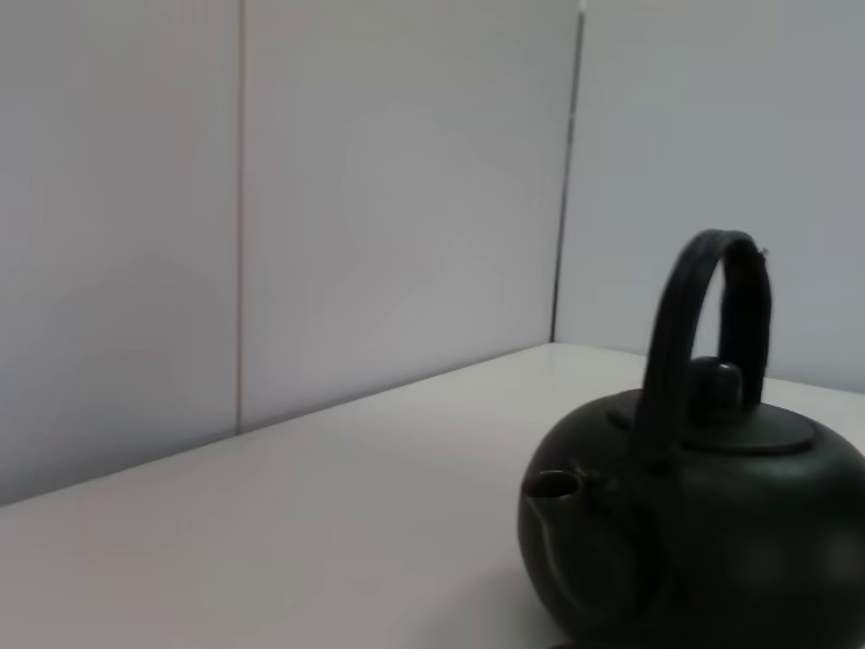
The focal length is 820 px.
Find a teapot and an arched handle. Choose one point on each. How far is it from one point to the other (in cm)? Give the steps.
Teapot: pixel (692, 513), depth ≈ 26.0 cm
Arched handle: pixel (746, 307), depth ≈ 32.4 cm
Difference in the image plane ≈ 7.8 cm
Depth difference = 32.4 − 26.0 = 6.4 cm
Distance = √(difference in the image plane² + depth difference²) = √(7.8² + 6.4²) = 10.1 cm
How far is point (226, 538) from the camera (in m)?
0.393
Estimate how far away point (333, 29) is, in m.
0.561
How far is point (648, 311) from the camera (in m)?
0.813
